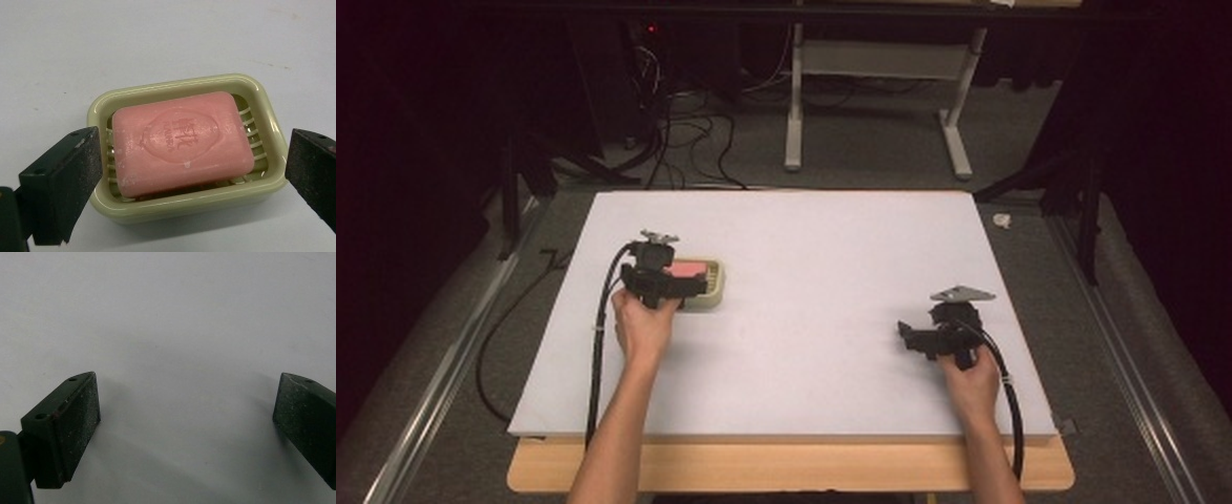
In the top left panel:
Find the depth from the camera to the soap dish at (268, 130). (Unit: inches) About 5.7 in from the camera.
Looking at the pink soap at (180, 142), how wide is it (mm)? Best guess: 50 mm.
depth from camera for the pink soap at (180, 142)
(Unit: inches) Somewhere near 5.0 in.
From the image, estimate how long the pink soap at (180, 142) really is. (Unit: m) About 0.075 m, I think.
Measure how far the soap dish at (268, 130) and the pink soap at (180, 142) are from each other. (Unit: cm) ~6.0 cm
